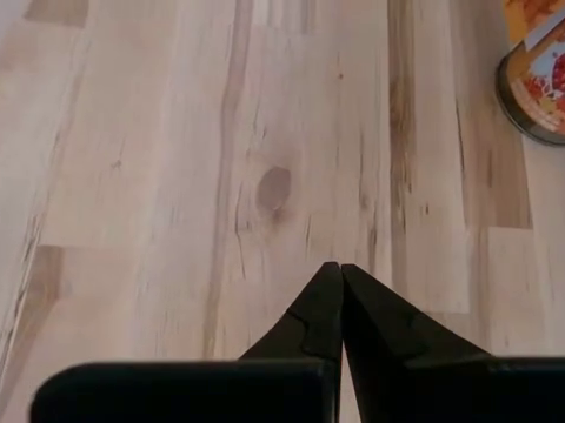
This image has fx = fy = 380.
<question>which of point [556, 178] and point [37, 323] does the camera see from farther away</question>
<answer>Point [556, 178]</answer>
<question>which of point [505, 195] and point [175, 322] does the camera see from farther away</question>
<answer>Point [505, 195]</answer>
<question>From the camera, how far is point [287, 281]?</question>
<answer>19.3 centimetres</answer>
